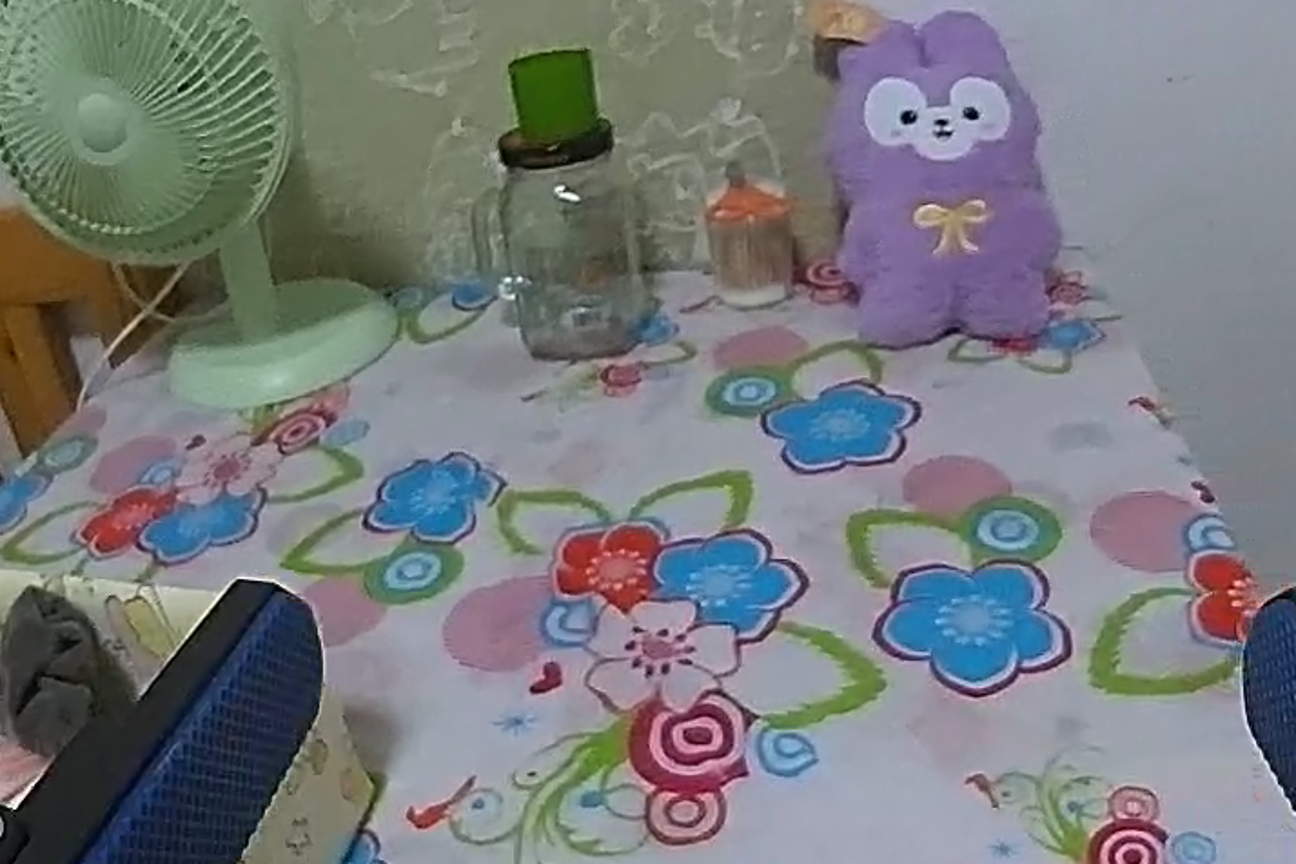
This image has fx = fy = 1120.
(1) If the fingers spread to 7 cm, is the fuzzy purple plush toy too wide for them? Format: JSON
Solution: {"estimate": true}
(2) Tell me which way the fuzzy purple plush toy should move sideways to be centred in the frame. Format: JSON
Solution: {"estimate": "left"}
